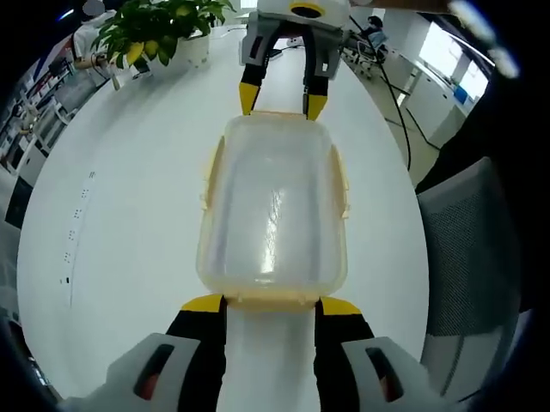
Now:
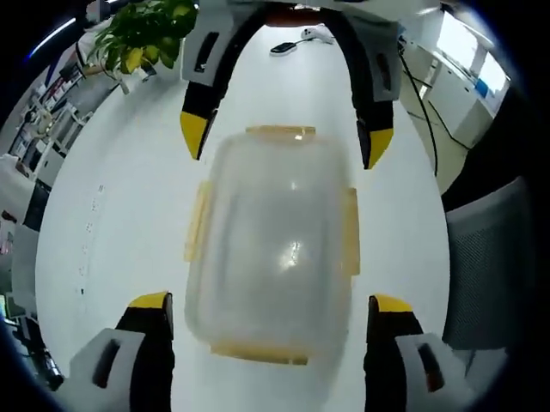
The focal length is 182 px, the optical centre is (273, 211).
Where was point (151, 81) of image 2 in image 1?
[142, 79]
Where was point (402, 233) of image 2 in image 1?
[381, 207]
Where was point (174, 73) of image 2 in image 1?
[167, 70]
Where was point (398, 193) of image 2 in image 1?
[374, 175]
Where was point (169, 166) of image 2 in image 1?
[165, 154]
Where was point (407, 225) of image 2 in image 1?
[385, 201]
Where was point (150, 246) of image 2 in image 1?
[146, 227]
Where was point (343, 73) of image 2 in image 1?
hidden
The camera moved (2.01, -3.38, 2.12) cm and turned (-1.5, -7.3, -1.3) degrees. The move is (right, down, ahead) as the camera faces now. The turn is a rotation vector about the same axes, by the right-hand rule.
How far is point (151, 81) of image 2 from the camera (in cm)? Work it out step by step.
Match in image 1: (142, 79)
Lens distortion: too large to triangulate
Depth: about 41.7 cm
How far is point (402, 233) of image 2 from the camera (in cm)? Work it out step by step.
Match in image 1: (381, 207)
Lens distortion: too large to triangulate
Depth: about 17.9 cm
